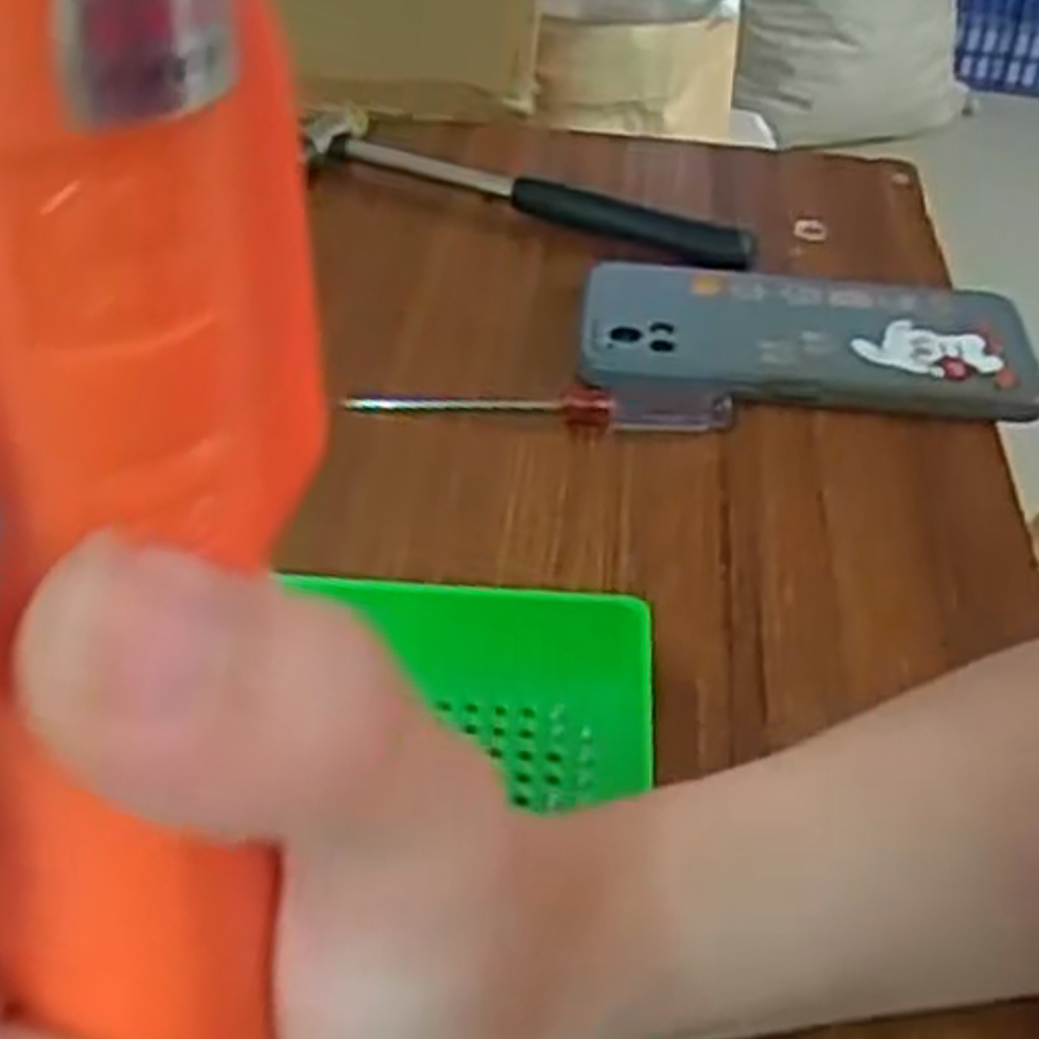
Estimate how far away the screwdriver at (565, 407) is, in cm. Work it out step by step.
Edges: (349, 397), (732, 415)
True size across the line of sight ≈ 13.3 cm
Size in pixels = sqrt((732 - 349)^2 + (415 - 397)^2) = 383 px
Focal length ≈ 1390 px
Depth = focal length * true size / size in pixels = 1390 * 13.3 / 383 = 48.3 cm
